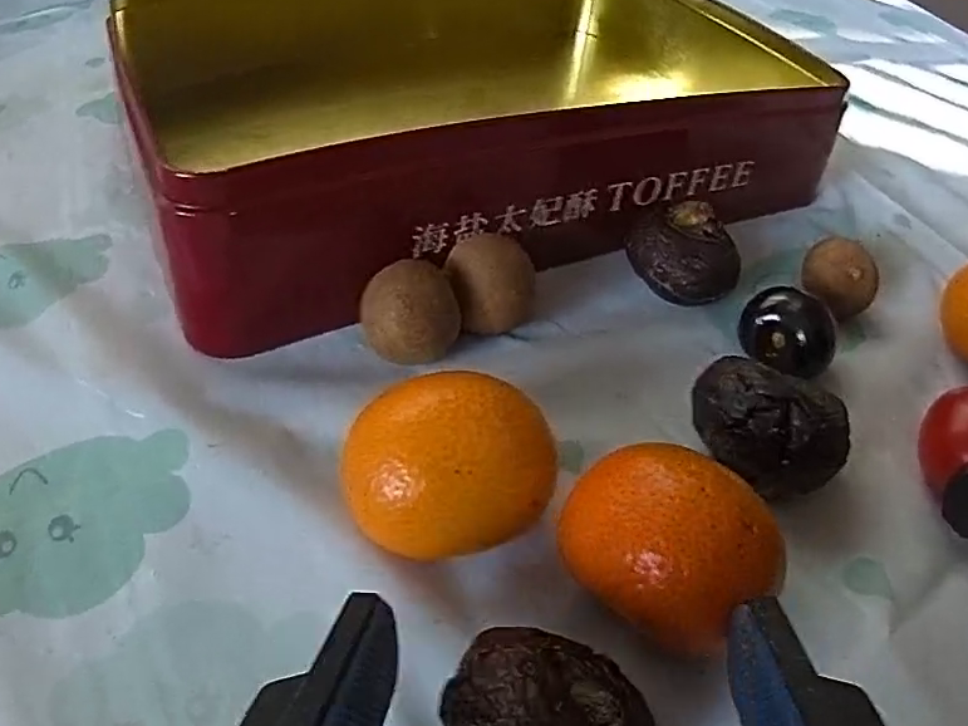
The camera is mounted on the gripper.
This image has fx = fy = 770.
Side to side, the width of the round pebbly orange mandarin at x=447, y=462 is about 41 mm.
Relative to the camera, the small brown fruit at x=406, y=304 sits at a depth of 173 mm.
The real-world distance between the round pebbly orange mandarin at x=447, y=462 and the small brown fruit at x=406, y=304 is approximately 53 mm.
